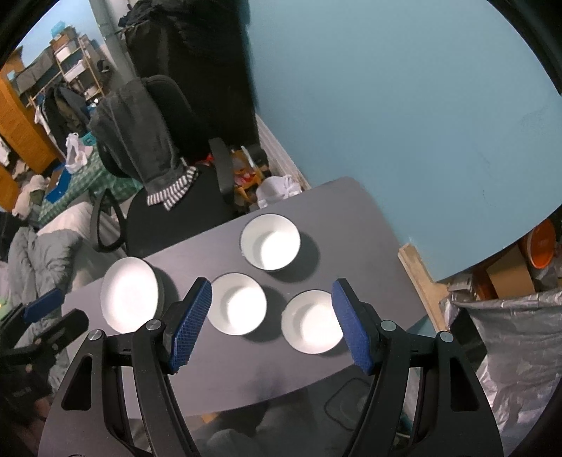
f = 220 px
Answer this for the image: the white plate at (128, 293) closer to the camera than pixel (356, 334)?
No
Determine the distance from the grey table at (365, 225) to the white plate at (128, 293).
21.8 inches
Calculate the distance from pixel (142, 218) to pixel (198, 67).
27.0 inches
